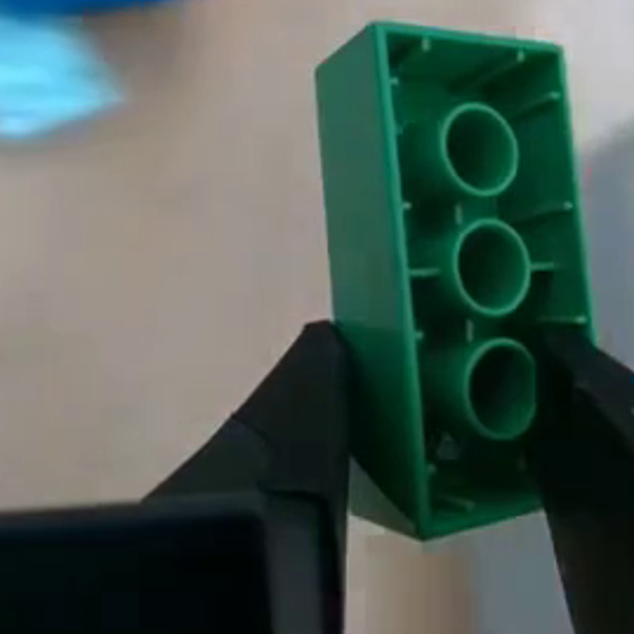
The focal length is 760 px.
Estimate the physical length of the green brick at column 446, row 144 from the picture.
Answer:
about 6.1 centimeters
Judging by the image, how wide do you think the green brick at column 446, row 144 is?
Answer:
about 3.4 centimeters
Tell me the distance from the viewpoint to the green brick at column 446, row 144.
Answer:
about 10.4 centimeters
